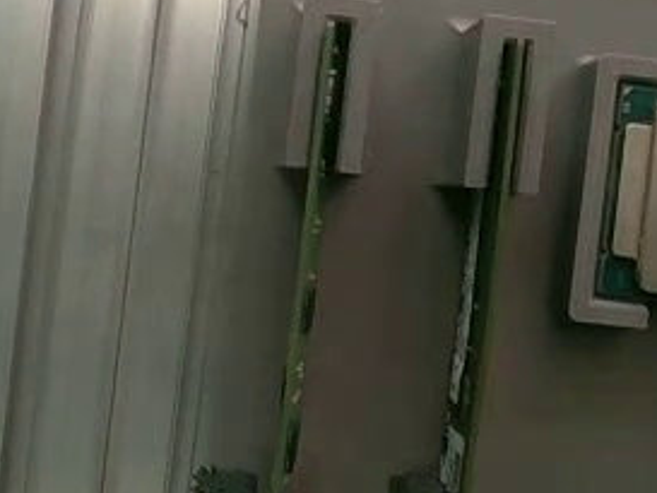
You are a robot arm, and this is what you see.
What's the camera's distance to the slatted worktop at (1, 99)? Use mm.
214 mm.
What distance separates the spot at pixel (345, 80) from the camera? Use mm.
191 mm.
Camera-to-ram at (297, 313) range? Use mm.
195 mm.
